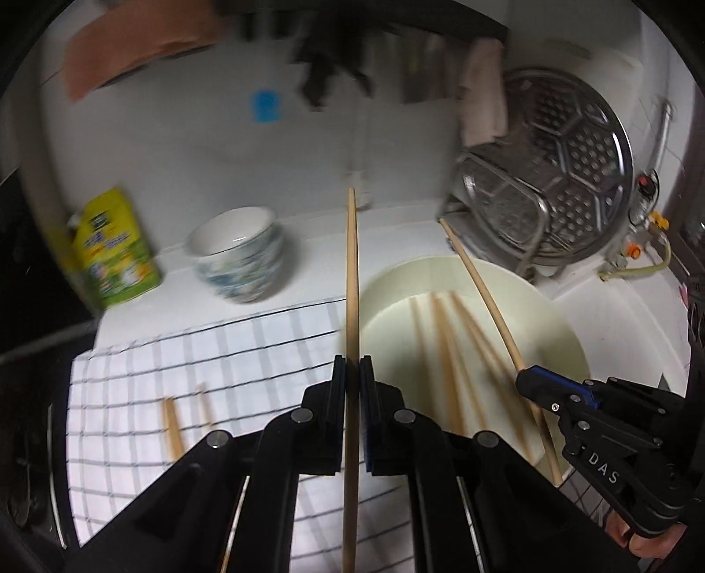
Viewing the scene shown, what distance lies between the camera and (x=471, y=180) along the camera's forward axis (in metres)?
0.413

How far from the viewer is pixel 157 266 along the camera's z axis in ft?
1.174

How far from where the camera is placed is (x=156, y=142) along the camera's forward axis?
0.245 meters

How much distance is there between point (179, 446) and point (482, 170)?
57.4cm

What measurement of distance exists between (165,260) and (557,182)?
0.604 meters

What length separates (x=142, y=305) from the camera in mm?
331

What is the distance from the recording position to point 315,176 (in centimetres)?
38.4

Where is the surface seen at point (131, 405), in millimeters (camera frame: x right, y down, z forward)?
(-266, 132, 224)

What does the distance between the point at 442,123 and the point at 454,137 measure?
0.140ft

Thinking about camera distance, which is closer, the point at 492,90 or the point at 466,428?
the point at 466,428

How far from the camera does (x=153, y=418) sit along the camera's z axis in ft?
0.730

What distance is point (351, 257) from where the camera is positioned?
157mm

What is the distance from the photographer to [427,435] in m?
0.071

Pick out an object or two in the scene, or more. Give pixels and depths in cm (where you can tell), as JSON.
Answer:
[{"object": "metal steamer rack", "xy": [569, 176], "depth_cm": 24.9}, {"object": "yellow-green pouch", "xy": [112, 255]}, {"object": "checked cloth", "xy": [146, 383], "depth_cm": 24.6}, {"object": "chopstick", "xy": [351, 335], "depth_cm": 13.5}]

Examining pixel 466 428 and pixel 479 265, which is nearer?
pixel 466 428

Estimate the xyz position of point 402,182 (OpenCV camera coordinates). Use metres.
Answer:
(0.090, -0.201, 0.445)

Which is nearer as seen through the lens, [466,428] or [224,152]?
[466,428]

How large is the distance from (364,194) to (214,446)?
41.7 cm
